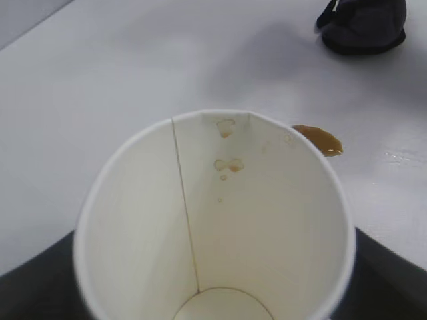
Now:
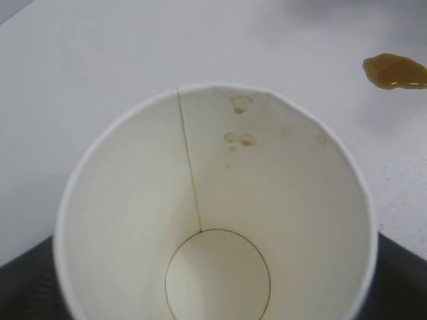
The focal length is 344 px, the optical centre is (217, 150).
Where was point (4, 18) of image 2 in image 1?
out of view
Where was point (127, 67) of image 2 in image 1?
[40, 158]
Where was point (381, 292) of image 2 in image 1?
on the gripper
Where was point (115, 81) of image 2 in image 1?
[27, 174]
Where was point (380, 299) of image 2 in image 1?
on the gripper
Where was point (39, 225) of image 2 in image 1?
out of view
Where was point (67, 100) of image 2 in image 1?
out of view
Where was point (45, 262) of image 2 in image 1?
on the gripper
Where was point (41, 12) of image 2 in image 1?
out of view
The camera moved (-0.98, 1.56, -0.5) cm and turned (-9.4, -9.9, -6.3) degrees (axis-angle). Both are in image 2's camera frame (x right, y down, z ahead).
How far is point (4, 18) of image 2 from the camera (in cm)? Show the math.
Same point in image 1: out of view, so can't triangulate
Depth by eye ≈ 29.1 cm
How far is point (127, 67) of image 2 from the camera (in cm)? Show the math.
Same point in image 1: (40, 158)
Lens distortion: small
Without the rotation = (40, 158) rotated by (9.4, 9.9, 6.3) degrees = (111, 87)
Shift in y = 87 − 67 = 20 px
Pixels from centre = 87 − 150 = -63 px
Depth = (focal length × move down − pixels from centre × move ahead) ÷ shift = (344 × 1.56 − (-63) × (-0.5)) ÷ 20 = (536.64 − 31.5) ÷ 20 = 505.14 ÷ 20 = 25.3 cm
